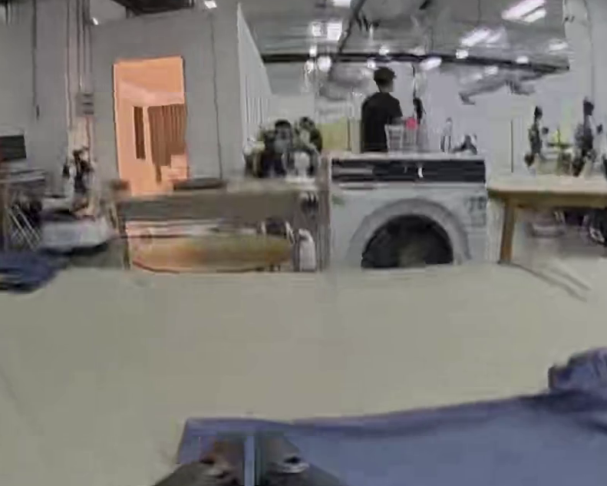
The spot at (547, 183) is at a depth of 1653 mm.
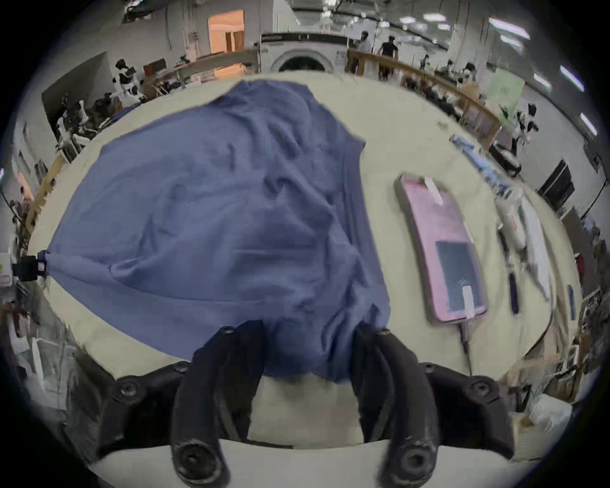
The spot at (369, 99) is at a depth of 355 mm.
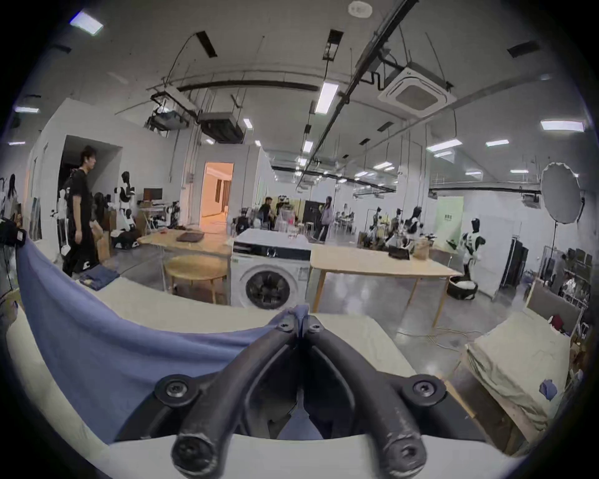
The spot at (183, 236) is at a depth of 1440 mm.
